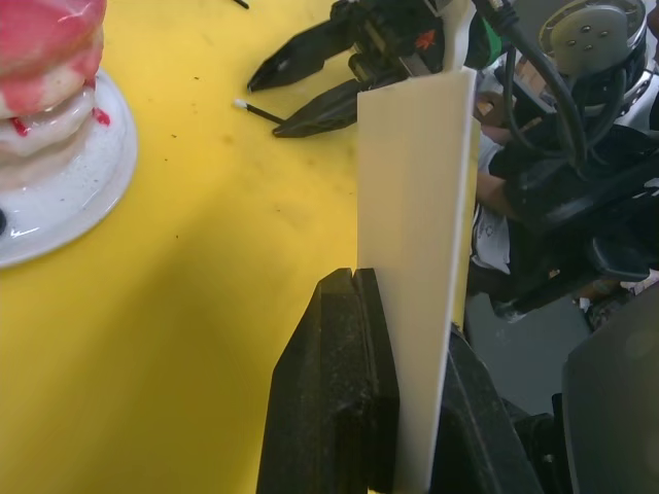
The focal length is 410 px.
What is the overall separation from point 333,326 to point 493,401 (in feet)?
0.089

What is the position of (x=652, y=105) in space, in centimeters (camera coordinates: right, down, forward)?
(21.0, -8.8, 26.0)

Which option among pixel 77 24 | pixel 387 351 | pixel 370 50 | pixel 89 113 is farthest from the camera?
pixel 370 50

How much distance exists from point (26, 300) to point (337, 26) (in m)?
0.203

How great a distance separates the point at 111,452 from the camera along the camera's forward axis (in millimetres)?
112

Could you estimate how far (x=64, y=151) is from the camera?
0.432 ft

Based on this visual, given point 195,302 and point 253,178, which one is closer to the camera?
point 195,302

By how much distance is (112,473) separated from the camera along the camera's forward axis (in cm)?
11.0

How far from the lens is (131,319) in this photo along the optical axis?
13.3 centimetres

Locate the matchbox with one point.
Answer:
(417, 258)

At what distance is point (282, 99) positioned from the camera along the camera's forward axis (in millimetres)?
247

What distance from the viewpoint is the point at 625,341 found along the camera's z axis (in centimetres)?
24.2

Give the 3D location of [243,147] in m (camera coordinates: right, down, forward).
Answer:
(-0.044, -0.048, 0.208)

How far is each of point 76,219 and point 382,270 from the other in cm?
11.2

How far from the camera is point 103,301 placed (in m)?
0.133

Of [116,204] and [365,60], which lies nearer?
[116,204]

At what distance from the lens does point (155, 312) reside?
0.139 metres

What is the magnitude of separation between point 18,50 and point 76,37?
16 mm
